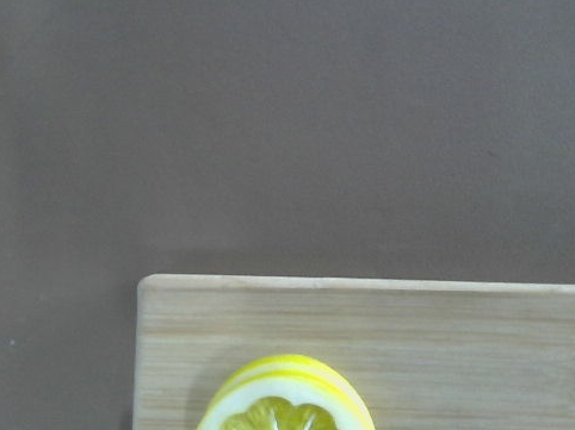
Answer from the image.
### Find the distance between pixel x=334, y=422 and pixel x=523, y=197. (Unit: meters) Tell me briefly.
Around 0.108 metres, point to point.

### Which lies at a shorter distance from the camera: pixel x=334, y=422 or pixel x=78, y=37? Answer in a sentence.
Pixel x=334, y=422 is nearer.

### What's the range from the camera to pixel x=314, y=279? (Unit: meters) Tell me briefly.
Close to 0.204 metres.

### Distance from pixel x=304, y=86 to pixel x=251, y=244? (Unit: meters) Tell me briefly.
approx 0.065 metres

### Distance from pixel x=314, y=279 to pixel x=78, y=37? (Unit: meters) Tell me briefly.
Somewhere around 0.134 metres.

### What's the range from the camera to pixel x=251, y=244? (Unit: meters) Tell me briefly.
Looks like 0.212 metres.

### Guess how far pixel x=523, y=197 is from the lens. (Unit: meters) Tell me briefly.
Around 0.210 metres.

